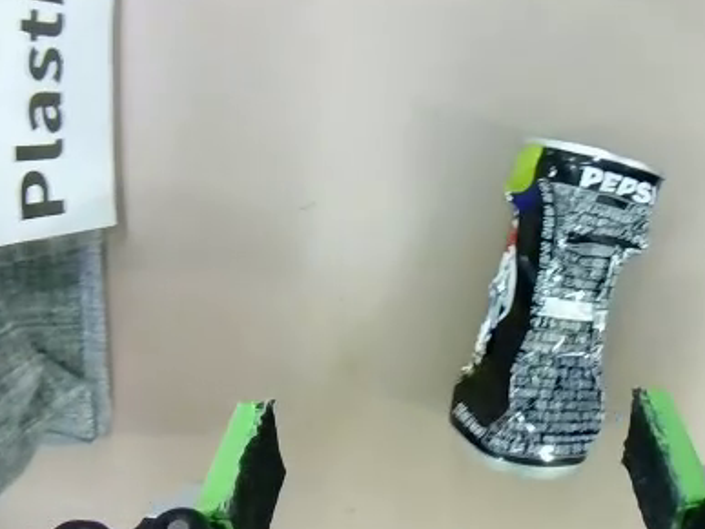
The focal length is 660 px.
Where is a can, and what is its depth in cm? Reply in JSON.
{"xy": [527, 396], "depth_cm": 20.5}
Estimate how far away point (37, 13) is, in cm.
18.4
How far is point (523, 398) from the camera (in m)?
0.20
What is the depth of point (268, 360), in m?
0.25
